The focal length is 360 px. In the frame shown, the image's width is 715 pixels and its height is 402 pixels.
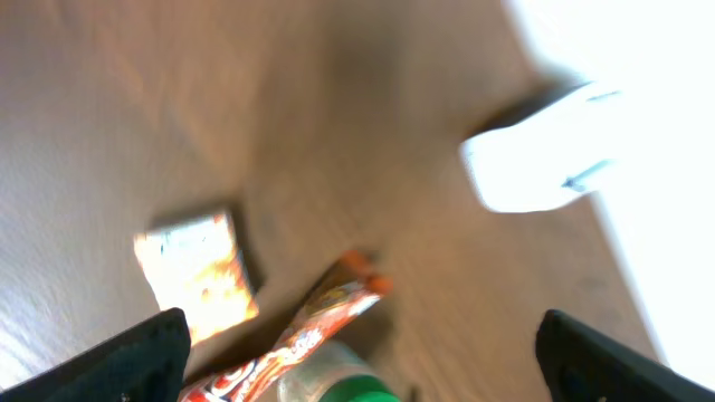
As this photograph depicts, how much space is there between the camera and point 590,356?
0.073 m

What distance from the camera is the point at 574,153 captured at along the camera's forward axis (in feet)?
1.027

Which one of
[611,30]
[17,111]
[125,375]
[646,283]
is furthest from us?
[646,283]

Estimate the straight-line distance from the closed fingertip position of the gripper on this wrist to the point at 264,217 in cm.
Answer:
17.9

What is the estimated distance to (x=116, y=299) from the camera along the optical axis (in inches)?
8.71

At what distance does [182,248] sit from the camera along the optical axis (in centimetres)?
21.3

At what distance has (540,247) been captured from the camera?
415mm

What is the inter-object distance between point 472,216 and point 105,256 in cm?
30.0

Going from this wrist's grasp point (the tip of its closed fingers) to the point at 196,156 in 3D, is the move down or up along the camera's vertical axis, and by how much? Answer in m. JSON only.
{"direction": "up", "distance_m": 0.063}

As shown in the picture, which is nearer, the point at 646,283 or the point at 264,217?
the point at 264,217

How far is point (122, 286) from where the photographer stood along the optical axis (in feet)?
0.728

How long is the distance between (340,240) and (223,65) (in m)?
0.151

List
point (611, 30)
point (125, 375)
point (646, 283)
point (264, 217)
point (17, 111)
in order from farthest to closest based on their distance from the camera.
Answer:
point (646, 283) → point (611, 30) → point (264, 217) → point (17, 111) → point (125, 375)

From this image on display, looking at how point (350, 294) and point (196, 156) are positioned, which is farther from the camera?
point (350, 294)

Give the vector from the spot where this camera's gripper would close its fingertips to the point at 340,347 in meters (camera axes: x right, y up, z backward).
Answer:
(-0.014, -0.077, -0.179)

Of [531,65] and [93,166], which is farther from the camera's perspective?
[531,65]

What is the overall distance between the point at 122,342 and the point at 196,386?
19.0 centimetres

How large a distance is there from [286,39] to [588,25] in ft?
0.990

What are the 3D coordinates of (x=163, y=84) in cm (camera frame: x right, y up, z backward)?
(-12.0, 7.2, -21.9)

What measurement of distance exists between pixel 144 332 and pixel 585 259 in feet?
1.690

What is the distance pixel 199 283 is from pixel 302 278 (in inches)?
3.05

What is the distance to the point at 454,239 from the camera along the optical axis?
350 mm

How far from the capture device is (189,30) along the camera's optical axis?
22.2 cm

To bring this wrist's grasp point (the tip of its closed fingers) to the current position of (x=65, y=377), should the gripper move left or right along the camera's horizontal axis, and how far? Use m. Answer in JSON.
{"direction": "left", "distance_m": 0.049}

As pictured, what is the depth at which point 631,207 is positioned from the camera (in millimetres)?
464

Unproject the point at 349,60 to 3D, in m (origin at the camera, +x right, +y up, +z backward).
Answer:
(-0.008, 0.107, -0.276)

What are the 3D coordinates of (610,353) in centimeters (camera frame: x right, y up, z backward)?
(4.8, -2.9, -6.9)
